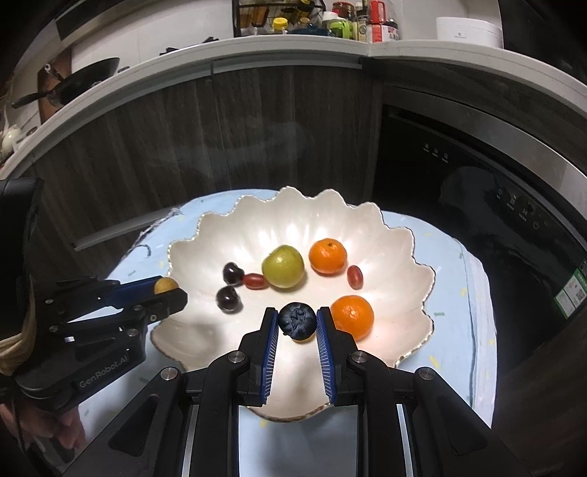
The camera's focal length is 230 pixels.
Across, is the blueberry bigger than 5 cm?
no

Checking: how far is the blueberry from my camera right now? (Unit: centimetres)
roughly 11.4 cm

